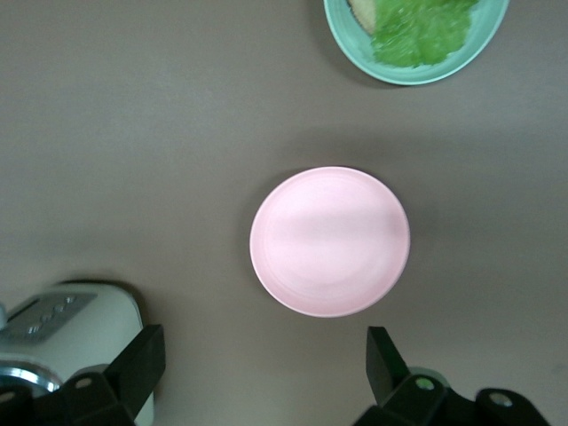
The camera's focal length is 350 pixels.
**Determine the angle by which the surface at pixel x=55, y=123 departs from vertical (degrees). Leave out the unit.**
90

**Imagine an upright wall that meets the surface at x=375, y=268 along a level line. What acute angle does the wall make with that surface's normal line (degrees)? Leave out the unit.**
21

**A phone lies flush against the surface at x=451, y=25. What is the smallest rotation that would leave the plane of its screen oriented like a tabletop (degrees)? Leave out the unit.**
14

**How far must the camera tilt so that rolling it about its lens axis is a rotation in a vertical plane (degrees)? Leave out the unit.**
77

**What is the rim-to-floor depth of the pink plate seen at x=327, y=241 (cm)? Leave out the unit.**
2

